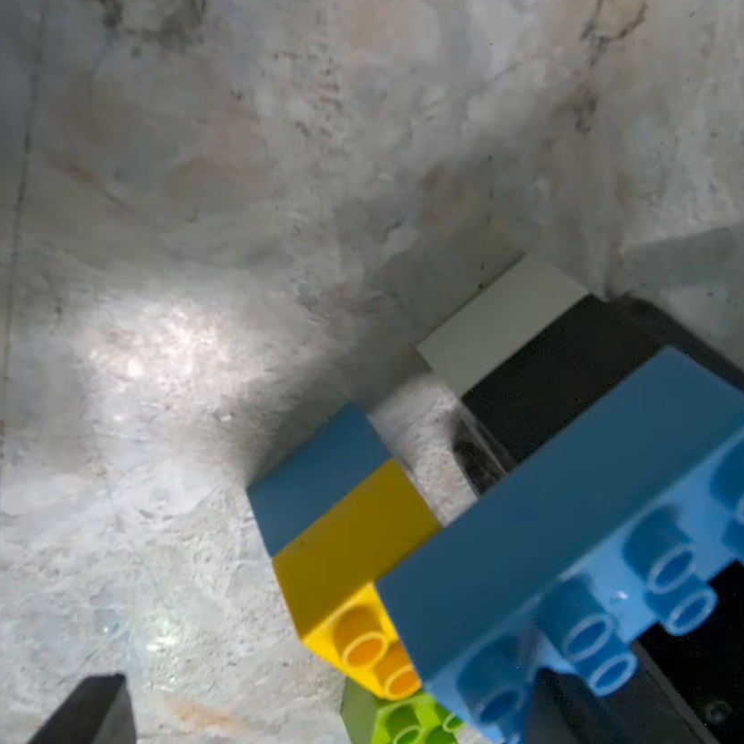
Prompt: What depth does the camera see the small light blue brick at pixel (345, 451) at (inches)? Reply in plain English.
Response: Around 5.0 in.

Prompt: Need the small light blue brick at pixel (345, 451)'s length. [inches] Reply in plain English.
Response: Around 1.2 in long.

